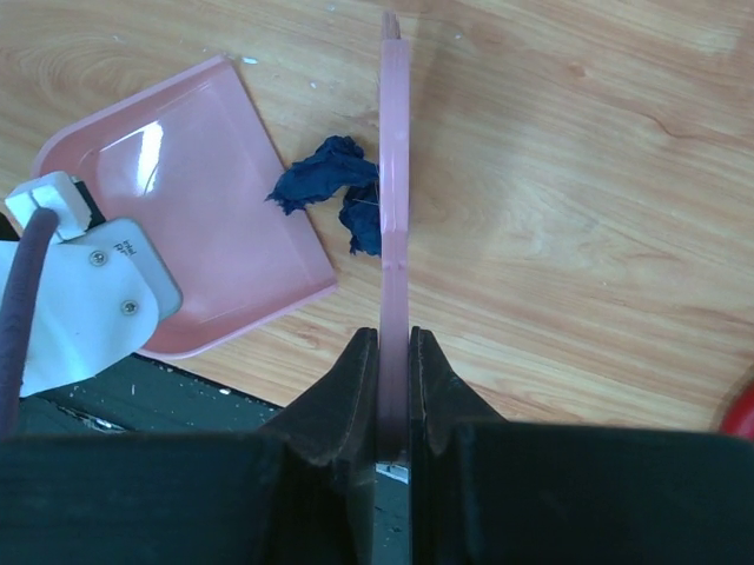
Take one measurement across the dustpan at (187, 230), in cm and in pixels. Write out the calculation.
Physical size ≈ 15.9 cm
Edges: (124, 101), (239, 335)
Size in pixels = √((239 - 124)² + (335 - 101)²) = 261 px
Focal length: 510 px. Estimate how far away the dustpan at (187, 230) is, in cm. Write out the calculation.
Distance = focal length × physical size / size in pixels = 510 × 15.9 / 261 = 31.1 cm
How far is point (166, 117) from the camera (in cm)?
29.9
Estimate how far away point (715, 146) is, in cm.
26.2
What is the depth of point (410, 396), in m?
0.097
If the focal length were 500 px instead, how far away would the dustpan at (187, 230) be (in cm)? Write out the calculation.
Distance = focal length × physical size / size in pixels = 500 × 15.9 / 261 = 30.5 cm
